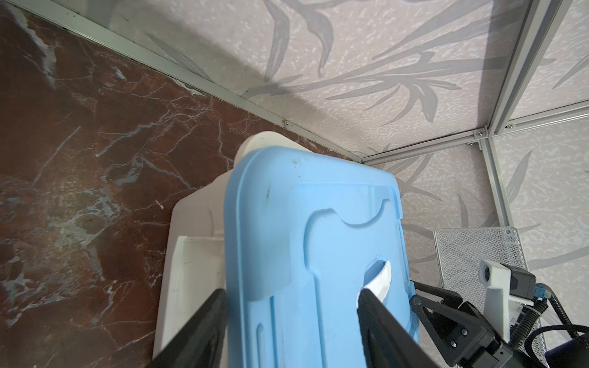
[request] What depth would a depth sensor at the camera report for pixel (286,282)?
[1] 5.8 centimetres
[2] 11.7 centimetres
[reply] 2
[request] What's the range from the camera to pixel (475,256)?
[1] 166.5 centimetres
[2] 61.6 centimetres
[3] 101.3 centimetres
[4] 37.5 centimetres
[reply] 2
[request] Please identify which of pixel (207,140) and pixel (218,350) is nearest the camera.
[1] pixel (207,140)
[2] pixel (218,350)
[reply] 2
[request] I want to know how far pixel (183,178) is from the camera.
[1] 55.0 centimetres
[2] 26.6 centimetres
[reply] 2
[request] Compute the depth of pixel (436,110) in camera coordinates.
[1] 27.2 centimetres
[2] 14.1 centimetres
[3] 52.4 centimetres
[4] 101.1 centimetres
[reply] 3
[request] how far pixel (286,282) from pixel (183,178)
[1] 21.1 centimetres
[2] 10.4 centimetres
[reply] 1
[request] How much distance separates the camera from pixel (429,193)?
[1] 765.2 centimetres
[2] 72.4 centimetres
[3] 348.6 centimetres
[4] 158.8 centimetres
[reply] 2
[request] Q: distance between pixel (207,140) and pixel (429,193)?
[1] 613.7 centimetres
[2] 74.1 centimetres
[3] 303.3 centimetres
[4] 149.9 centimetres
[reply] 2
